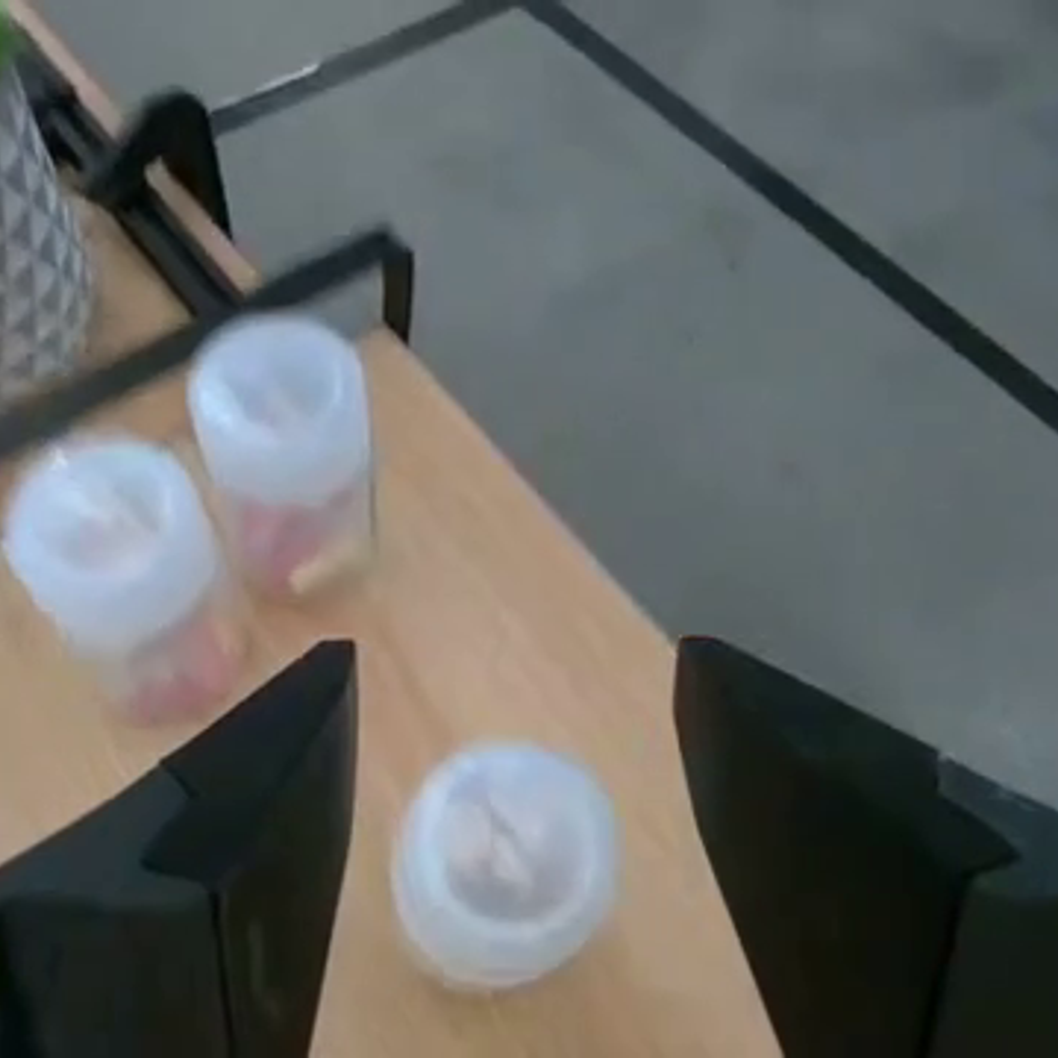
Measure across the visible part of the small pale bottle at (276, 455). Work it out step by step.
True size ≈ 2.9 cm
Edges: (206, 467), (368, 440)
Size in pixels = √((368 - 206)² + (467 - 440)²) = 164 px
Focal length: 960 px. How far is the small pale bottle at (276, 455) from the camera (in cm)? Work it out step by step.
Distance = focal length × true size / size in pixels = 960 × 2.9 / 164 = 17.0 cm
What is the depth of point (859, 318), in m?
1.491
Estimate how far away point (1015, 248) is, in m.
1.579
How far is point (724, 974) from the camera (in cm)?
18.1
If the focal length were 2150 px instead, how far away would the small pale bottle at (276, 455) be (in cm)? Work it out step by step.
Distance = focal length × true size / size in pixels = 2150 × 2.9 / 164 = 38.0 cm
